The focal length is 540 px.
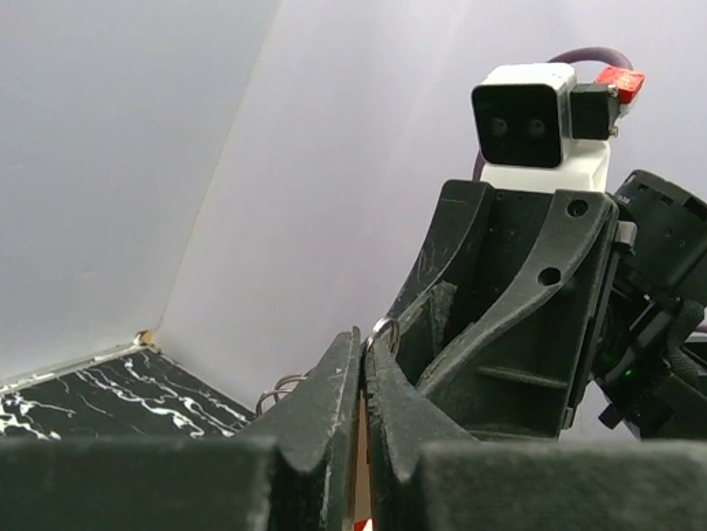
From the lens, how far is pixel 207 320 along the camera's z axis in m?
0.81

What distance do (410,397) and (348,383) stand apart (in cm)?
1.4

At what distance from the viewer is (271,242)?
0.76 metres

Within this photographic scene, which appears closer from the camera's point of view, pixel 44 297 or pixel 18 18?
pixel 18 18

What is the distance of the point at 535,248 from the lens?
7.93 inches

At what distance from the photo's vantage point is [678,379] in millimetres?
259

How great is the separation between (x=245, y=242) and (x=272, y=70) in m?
0.24

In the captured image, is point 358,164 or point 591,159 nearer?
point 591,159

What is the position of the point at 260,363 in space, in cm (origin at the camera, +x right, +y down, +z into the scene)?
(-13.6, 14.3, 78.4)

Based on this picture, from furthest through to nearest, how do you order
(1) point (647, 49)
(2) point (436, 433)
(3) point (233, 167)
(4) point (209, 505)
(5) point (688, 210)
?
(3) point (233, 167) > (1) point (647, 49) > (5) point (688, 210) > (2) point (436, 433) > (4) point (209, 505)

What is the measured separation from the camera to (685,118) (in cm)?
57.4

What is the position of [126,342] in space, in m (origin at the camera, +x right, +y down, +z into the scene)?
(-0.326, 0.111, 0.772)

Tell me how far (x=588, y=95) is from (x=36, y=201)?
0.53 metres

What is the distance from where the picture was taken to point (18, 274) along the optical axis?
56.9 cm

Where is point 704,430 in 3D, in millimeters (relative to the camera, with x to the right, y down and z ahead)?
(176, 82, 258)

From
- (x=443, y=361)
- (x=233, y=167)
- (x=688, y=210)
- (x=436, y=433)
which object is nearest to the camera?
(x=436, y=433)

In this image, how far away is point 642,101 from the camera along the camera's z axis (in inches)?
23.12

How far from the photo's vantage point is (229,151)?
77.8 centimetres

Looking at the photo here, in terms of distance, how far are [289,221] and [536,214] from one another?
556 millimetres

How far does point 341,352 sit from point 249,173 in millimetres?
674

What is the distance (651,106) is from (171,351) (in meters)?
0.73

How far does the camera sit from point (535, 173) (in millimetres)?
240

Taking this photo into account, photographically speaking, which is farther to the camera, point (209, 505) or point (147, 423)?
point (147, 423)
